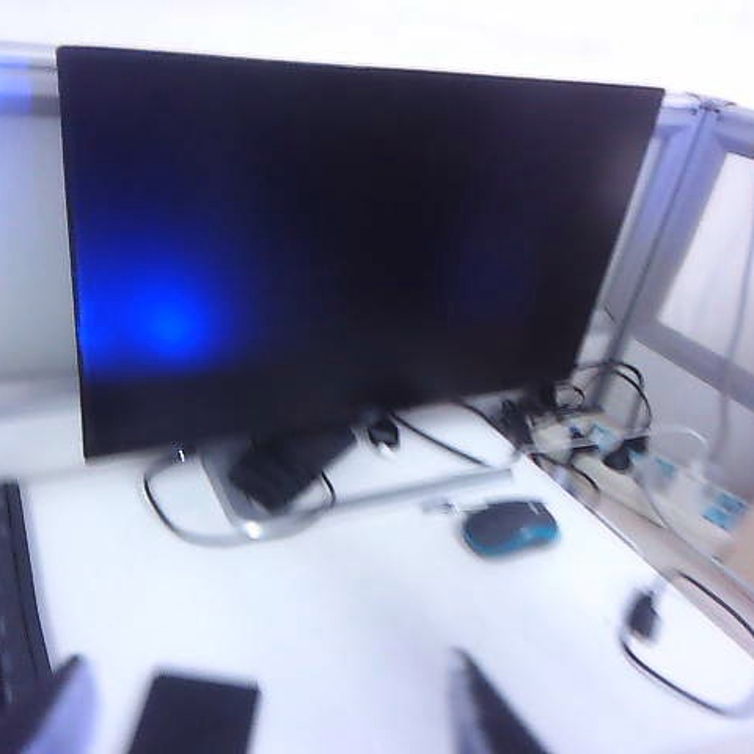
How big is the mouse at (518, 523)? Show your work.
Actual size ≈ 9.0 cm
Edges: (463, 537), (552, 515)
Size in pixels = √((552 - 463)² + (537 - 515)²) = 92 px
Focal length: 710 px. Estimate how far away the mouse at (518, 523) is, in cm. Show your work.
Depth = focal length · actual size / size in pixels = 710 · 9.0 / 92 = 69.5 cm
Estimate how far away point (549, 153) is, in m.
0.638
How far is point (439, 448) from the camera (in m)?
0.827
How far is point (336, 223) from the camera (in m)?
0.583
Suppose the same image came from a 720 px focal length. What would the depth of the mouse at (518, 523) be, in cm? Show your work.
Depth = focal length · actual size / size in pixels = 720 · 9.0 / 92 = 70.4 cm
